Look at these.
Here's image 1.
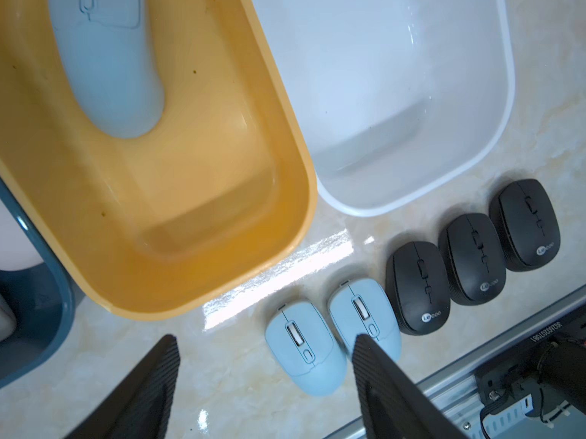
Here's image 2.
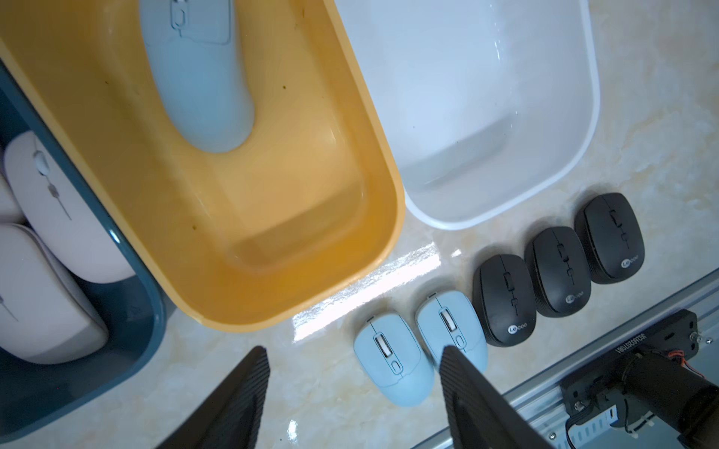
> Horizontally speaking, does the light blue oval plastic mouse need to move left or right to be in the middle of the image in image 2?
right
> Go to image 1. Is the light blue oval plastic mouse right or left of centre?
left
